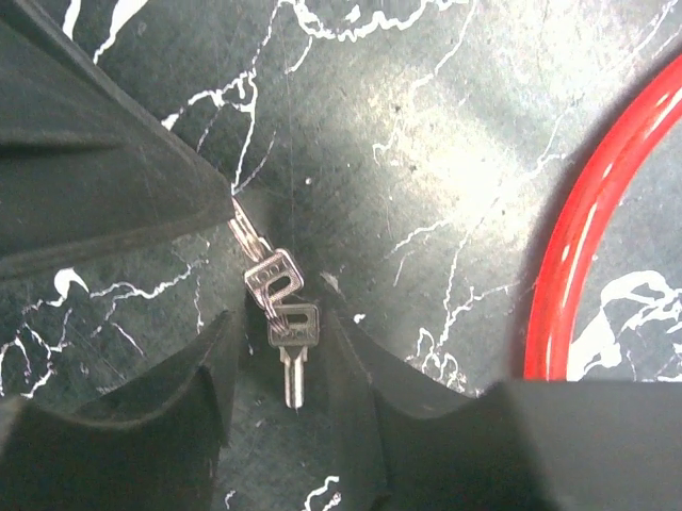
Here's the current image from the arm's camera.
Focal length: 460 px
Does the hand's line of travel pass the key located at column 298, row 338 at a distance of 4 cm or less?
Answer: yes
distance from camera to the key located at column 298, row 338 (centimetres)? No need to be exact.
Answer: 17 cm
